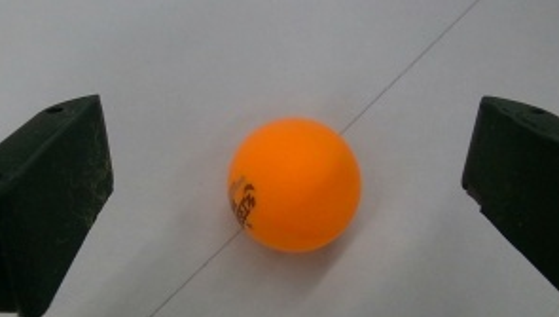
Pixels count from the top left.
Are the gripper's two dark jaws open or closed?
The jaws are open.
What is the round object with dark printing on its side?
It is an orange ball that looks like a table tennis ball.
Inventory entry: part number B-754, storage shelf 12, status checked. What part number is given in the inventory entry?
The part number is B-754.
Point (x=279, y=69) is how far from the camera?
about 0.162 m
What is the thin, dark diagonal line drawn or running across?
A pale, whitish surface
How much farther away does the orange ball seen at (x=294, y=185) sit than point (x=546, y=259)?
about 0.028 m
